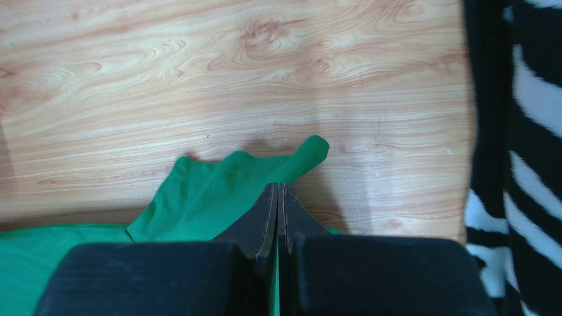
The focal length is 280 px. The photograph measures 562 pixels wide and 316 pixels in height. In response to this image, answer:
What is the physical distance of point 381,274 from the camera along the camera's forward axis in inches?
1.23

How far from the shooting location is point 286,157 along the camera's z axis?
26.2 cm

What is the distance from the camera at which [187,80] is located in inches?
10.61

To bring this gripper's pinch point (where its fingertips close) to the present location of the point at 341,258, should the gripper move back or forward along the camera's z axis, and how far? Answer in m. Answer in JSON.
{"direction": "back", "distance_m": 0.117}

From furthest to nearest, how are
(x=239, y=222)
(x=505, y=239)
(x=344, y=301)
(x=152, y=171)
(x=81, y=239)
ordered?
(x=81, y=239), (x=152, y=171), (x=505, y=239), (x=239, y=222), (x=344, y=301)

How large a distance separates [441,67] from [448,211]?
0.124 m

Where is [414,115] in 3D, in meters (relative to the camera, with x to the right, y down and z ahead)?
(0.117, -0.036, 0.240)

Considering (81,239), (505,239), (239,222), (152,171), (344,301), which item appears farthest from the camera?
(81,239)

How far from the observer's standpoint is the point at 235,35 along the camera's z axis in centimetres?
25.5

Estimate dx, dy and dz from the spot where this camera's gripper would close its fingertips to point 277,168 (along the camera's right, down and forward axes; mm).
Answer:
(1, -7, 109)

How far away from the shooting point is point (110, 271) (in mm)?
32

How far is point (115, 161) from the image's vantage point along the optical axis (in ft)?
0.976

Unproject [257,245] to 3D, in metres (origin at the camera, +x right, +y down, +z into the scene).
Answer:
(-0.005, 0.022, 0.071)

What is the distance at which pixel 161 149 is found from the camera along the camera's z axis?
0.286m

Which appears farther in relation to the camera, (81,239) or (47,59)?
(81,239)

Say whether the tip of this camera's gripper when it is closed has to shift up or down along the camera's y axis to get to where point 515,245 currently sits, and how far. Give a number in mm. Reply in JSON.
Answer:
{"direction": "down", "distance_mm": 43}

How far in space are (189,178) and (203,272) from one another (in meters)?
0.262

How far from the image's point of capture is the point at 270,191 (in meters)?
0.127

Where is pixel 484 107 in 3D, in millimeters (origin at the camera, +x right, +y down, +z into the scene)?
(163, -39, 221)

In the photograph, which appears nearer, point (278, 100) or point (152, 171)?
point (278, 100)

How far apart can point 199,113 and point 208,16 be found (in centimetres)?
8.9

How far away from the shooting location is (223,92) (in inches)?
10.43

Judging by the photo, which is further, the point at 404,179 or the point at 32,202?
the point at 32,202

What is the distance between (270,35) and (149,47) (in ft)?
0.392

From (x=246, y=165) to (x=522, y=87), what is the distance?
0.211m

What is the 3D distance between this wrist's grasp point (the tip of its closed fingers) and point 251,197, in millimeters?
115

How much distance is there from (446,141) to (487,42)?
80 millimetres
